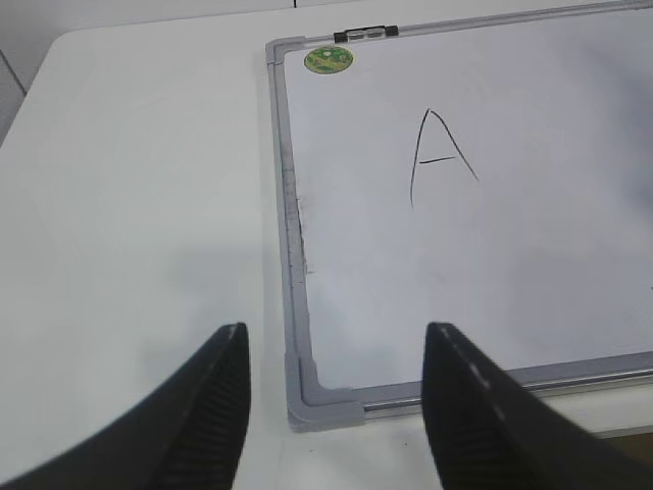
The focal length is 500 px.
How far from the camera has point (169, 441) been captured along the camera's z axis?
0.071m

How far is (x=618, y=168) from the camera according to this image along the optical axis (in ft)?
1.421

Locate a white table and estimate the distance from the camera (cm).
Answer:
(133, 205), 45.0 cm

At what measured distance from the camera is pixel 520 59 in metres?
0.548

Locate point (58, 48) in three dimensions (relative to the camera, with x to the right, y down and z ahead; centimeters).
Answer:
(-33.8, -22.7, 64.0)

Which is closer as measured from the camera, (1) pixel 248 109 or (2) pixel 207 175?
(2) pixel 207 175

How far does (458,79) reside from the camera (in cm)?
53.1

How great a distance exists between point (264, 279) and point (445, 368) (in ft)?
0.968

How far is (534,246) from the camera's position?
38.5 cm

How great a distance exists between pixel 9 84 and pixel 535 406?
80.1 centimetres

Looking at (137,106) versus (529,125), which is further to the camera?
(137,106)

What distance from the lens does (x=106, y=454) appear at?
67 mm

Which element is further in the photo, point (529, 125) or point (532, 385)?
point (529, 125)

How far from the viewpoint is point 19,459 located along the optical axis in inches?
12.33

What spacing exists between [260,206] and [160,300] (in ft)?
0.376

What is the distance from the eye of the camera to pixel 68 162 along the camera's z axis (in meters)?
0.494

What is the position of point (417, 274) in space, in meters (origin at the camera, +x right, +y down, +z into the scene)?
(0.068, 0.034, 0.376)

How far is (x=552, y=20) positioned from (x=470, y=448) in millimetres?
627
